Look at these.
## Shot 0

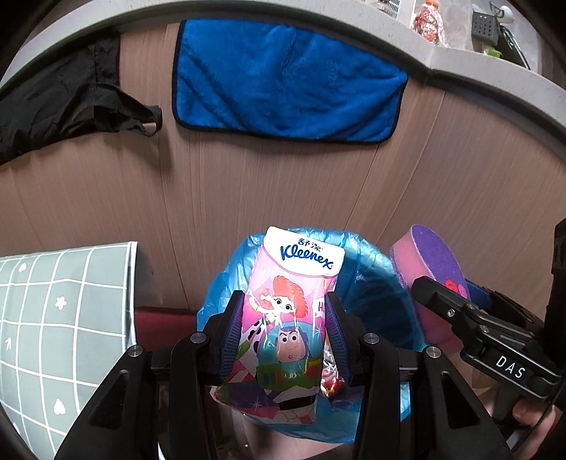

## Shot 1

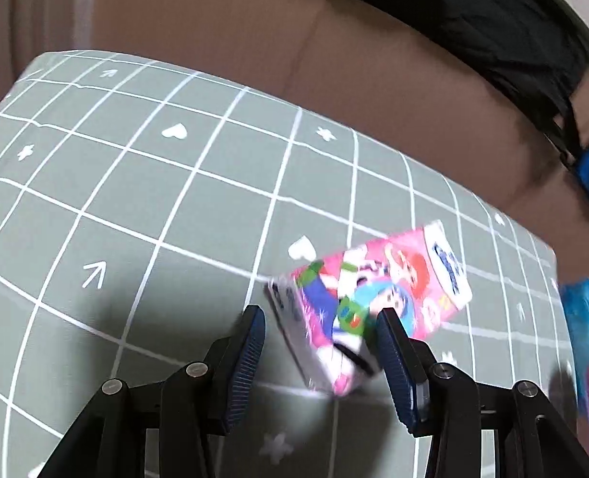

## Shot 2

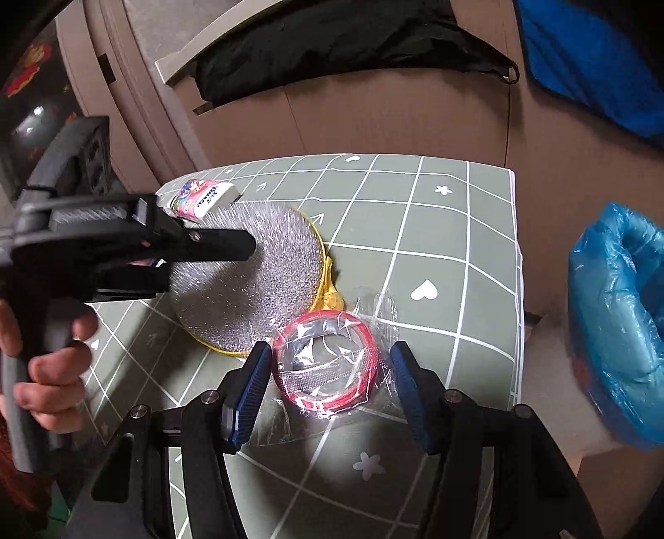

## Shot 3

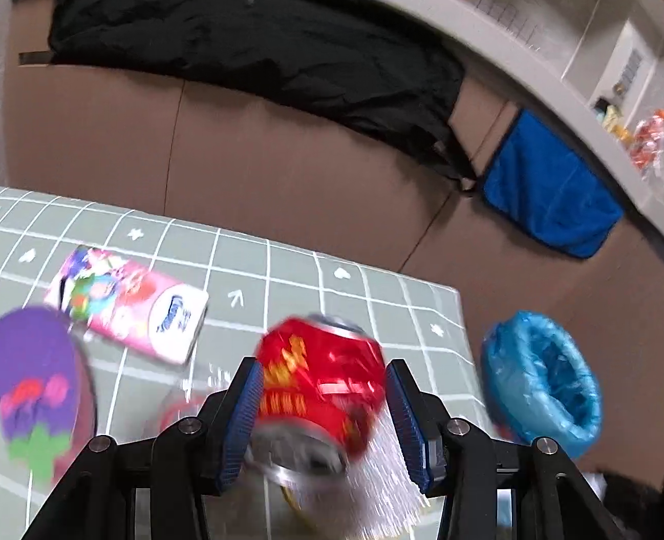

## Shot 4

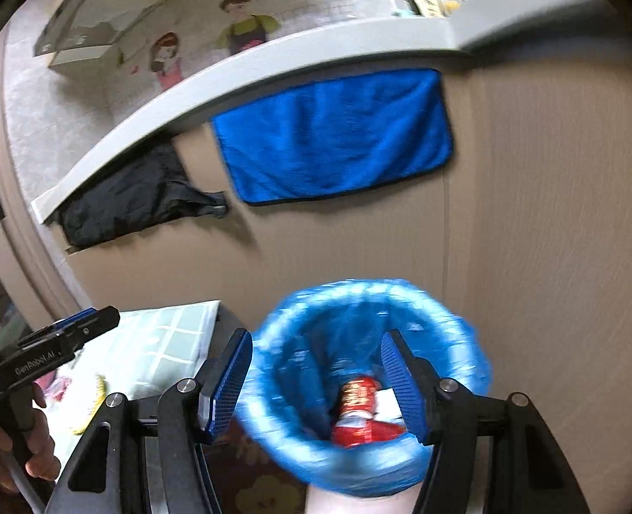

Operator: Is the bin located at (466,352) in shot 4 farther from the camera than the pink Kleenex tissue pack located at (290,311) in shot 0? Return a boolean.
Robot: True
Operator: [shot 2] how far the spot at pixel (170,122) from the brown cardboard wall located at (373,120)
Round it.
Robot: 0.72 m
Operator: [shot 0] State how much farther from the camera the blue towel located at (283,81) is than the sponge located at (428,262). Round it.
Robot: 0.10 m
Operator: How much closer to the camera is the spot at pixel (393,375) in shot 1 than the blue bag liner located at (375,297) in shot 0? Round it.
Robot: 0.17 m
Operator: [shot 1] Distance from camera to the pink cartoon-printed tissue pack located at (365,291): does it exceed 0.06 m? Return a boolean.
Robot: True
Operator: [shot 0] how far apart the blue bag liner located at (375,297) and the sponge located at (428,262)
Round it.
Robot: 0.14 m
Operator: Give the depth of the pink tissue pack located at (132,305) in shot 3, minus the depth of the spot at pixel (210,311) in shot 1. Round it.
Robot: 0.05 m
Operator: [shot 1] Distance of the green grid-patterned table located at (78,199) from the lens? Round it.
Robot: 0.12 m
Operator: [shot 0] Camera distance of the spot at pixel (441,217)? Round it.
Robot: 0.27 m
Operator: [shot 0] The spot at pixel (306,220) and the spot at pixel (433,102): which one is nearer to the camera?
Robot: The spot at pixel (433,102)
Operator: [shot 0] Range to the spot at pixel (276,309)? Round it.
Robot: 0.11 m
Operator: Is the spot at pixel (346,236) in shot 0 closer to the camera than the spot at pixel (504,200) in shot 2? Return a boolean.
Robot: False
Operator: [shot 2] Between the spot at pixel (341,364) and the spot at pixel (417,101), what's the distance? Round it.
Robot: 0.41 m
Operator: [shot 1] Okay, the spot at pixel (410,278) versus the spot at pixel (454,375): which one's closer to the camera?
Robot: The spot at pixel (454,375)
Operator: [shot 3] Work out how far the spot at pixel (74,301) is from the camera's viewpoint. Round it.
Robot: 0.15 m
